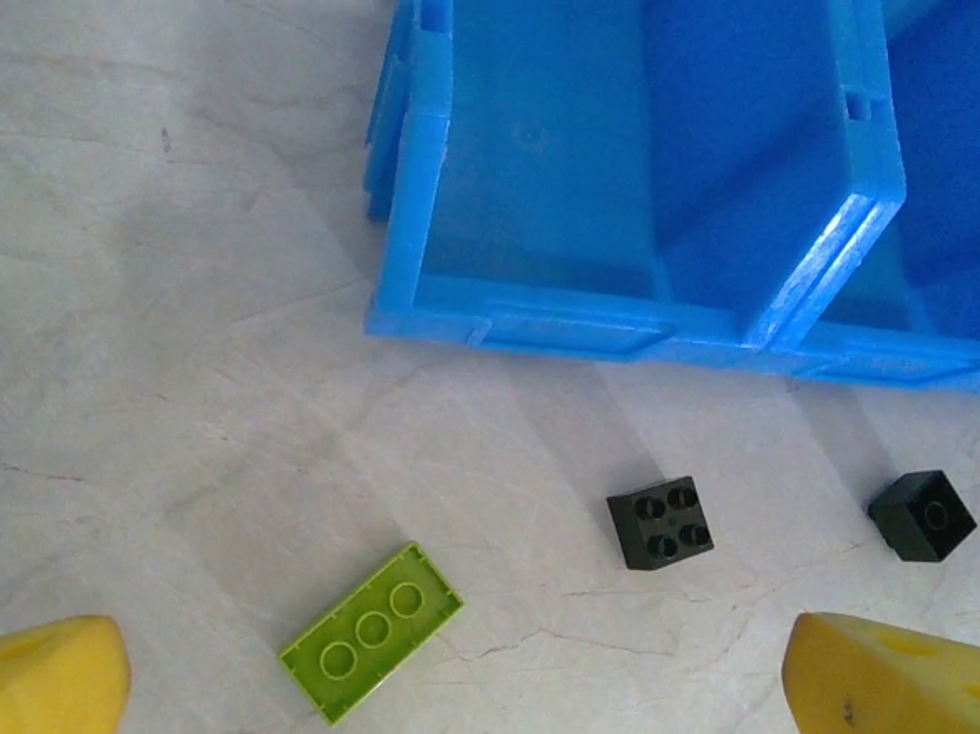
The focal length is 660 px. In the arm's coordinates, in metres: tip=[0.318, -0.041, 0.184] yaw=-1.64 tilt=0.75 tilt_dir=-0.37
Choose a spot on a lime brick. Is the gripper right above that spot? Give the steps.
Lime brick: pixel (372, 629)
Where the gripper would land: (338, 606)
Error right in the image: about 0.013 m
Error up in the image: about -0.009 m
Image right, in the arm's axes = (cos(yaw), sin(yaw)) = (cos(-1.64), sin(-1.64)) = (-0.069, -0.998)
Image up, in the arm's axes = (-sin(yaw), cos(yaw)) = (0.998, -0.069)
Move = error right * image right + error up * image up = 0.013 * (-0.069, -0.998) + (-0.009) * (0.998, -0.069) = (-0.010, -0.012) m
Target = tip + move = (0.318, -0.041) + (-0.010, -0.012) = (0.308, -0.053) m
Distance to move = sqrt((-0.010)^2 + (-0.012)^2) = 0.016 m
Lined up (within 0.02 m)? 0.016 < 0.02, so yes
